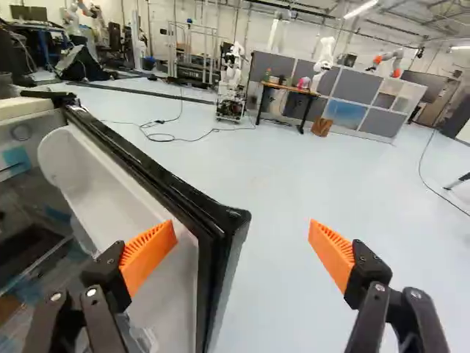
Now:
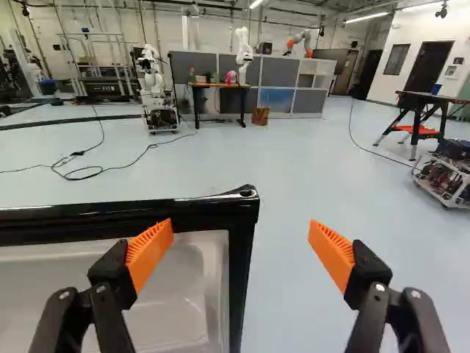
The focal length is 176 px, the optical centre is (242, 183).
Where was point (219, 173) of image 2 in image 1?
[265, 168]
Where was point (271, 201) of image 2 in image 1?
[306, 206]
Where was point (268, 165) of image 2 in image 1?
[314, 174]
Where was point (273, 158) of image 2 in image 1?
[322, 169]
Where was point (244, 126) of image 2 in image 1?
[302, 132]
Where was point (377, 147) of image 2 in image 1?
[448, 192]
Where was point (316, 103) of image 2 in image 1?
[390, 127]
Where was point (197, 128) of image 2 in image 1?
[257, 124]
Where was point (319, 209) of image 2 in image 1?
[353, 229]
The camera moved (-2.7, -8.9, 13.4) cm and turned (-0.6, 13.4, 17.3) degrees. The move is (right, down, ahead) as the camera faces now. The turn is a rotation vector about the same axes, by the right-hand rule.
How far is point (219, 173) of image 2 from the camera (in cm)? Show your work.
In image 1: (265, 168)
Lens distortion: small
Corrected for the turn = (265, 168) rotated by (0.6, -13.4, -17.3) degrees = (218, 166)
Parallax in y = 166 - 173 = -7 px, too small to triangulate
Depth ≈ 191.8 cm
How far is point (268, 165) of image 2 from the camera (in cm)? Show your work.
In image 1: (314, 174)
Lens distortion: small
Corrected for the turn = (314, 174) rotated by (0.6, -13.4, -17.3) degrees = (264, 159)
Parallax in y = 159 - 165 = -6 px, too small to triangulate
Depth ≈ 214.4 cm
